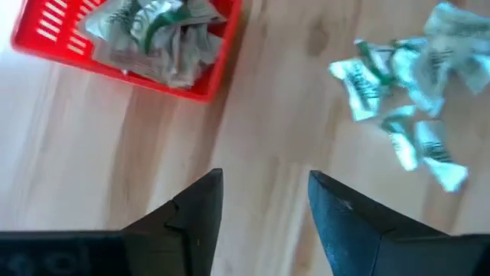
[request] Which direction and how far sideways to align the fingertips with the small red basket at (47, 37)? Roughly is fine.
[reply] left: 17 cm
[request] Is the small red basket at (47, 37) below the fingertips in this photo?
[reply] no
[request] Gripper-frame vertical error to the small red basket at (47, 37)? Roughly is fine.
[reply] up: 7 cm
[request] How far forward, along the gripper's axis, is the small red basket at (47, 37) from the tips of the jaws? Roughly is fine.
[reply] 11 cm
